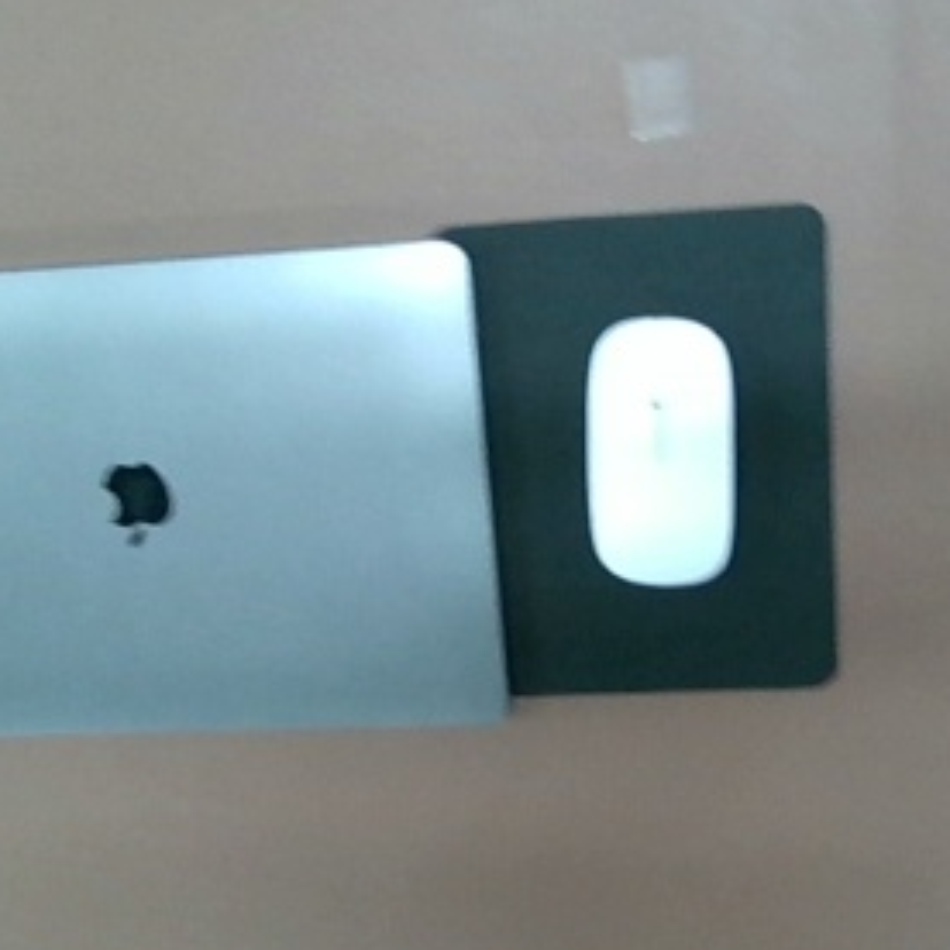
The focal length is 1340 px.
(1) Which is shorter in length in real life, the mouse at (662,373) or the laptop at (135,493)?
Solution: The mouse
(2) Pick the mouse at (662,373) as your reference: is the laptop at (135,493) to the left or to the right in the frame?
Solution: Left
